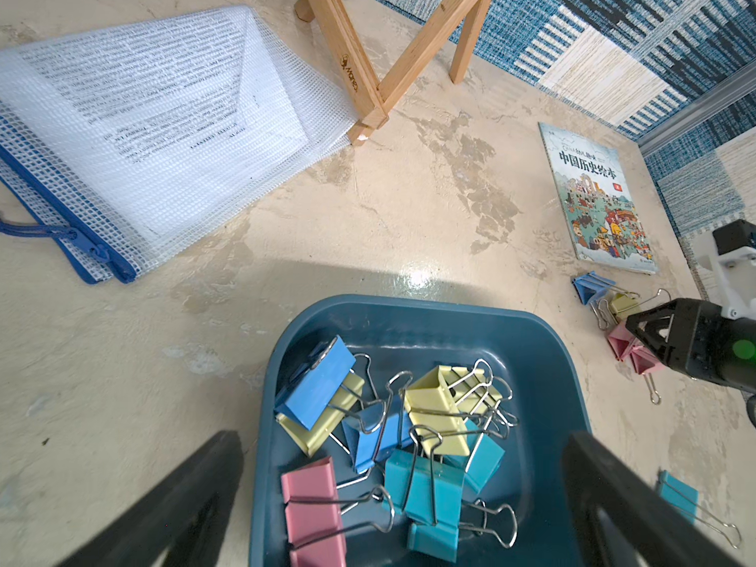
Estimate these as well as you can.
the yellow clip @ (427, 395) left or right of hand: right
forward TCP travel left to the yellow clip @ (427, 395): 0.104m
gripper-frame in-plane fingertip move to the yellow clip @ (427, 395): 0.014m to the right / 0.097m down
